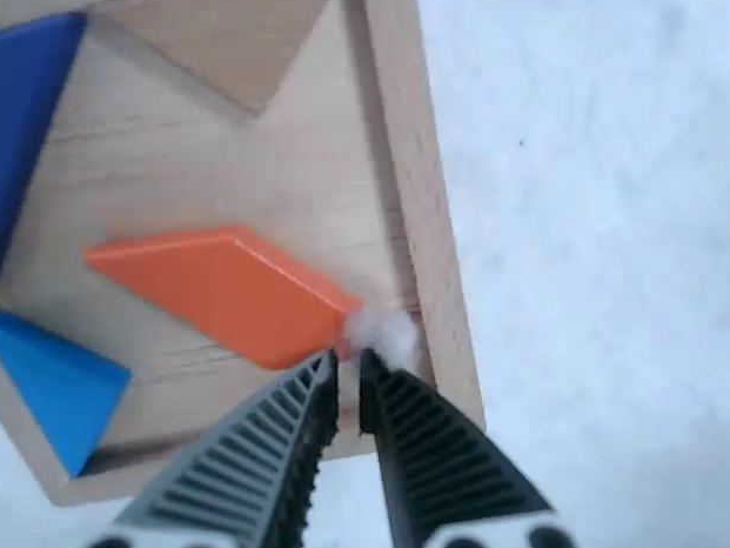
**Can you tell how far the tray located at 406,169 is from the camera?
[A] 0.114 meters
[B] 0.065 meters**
A

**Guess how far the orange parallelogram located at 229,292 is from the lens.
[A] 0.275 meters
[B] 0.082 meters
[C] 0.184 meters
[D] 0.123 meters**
D

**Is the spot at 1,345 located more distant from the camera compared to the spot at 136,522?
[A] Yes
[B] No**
A

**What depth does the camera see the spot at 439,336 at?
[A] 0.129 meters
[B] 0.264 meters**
A

